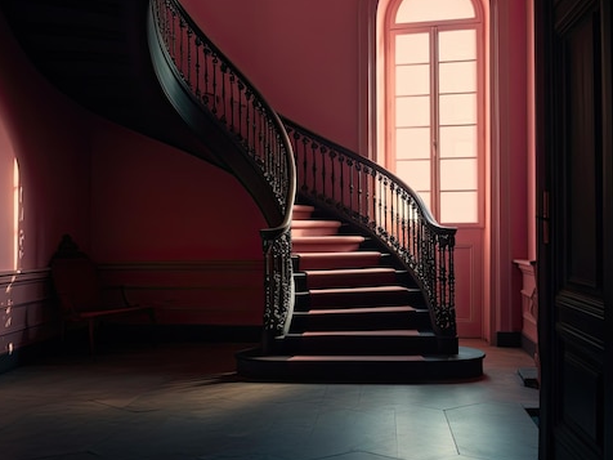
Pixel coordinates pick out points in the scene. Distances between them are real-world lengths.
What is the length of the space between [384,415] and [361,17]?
195 inches

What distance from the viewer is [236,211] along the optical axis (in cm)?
772

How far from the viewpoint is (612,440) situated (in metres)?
2.32

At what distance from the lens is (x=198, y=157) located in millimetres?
7459

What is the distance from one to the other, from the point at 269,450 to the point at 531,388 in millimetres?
2406

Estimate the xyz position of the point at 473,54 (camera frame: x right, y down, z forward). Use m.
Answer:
(1.90, -2.00, 7.95)

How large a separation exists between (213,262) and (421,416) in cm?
394

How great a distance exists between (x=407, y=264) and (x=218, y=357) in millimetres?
2013

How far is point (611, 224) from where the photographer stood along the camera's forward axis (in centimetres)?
234

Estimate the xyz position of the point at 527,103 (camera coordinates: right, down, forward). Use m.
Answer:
(2.30, -1.31, 7.24)

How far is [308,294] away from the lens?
247 inches

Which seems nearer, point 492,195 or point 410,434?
point 410,434

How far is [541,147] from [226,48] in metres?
5.45

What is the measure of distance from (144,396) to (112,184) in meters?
3.56

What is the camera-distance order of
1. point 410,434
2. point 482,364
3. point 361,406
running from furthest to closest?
point 482,364 > point 361,406 > point 410,434

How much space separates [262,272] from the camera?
25.0 ft

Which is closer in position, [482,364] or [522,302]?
[482,364]

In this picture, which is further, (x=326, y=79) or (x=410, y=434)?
(x=326, y=79)

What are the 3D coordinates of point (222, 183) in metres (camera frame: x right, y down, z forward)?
(-0.94, -0.51, 7.74)

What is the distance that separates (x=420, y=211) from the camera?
21.0ft

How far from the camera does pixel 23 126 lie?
6.32 metres

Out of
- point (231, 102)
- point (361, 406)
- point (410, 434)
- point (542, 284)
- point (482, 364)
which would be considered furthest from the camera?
point (231, 102)

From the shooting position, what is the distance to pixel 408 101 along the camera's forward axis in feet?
26.6
